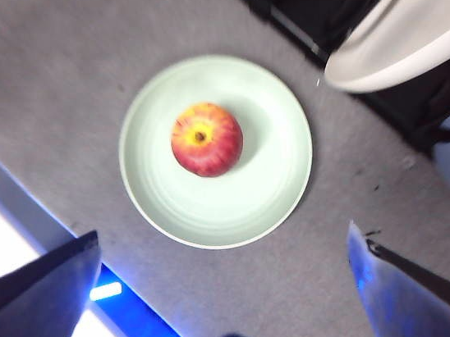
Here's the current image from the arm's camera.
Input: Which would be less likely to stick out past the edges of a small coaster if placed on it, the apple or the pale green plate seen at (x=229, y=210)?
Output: the apple
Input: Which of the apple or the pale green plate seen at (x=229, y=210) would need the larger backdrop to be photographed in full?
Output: the pale green plate
